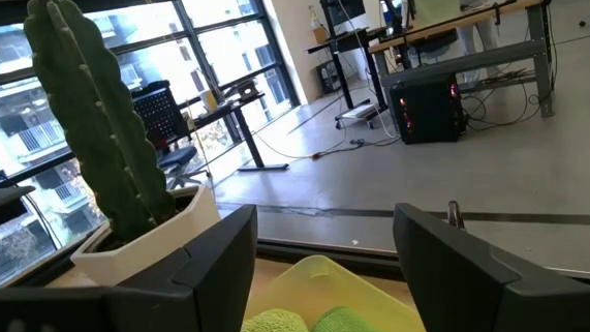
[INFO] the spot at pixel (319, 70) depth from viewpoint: 451 centimeters
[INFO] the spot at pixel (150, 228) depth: 33 centimeters
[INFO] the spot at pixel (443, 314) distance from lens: 8 centimeters
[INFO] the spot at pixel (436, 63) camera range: 231 centimeters
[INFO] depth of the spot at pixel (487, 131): 221 centimeters
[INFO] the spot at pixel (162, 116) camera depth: 246 centimeters
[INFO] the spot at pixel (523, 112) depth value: 229 centimeters
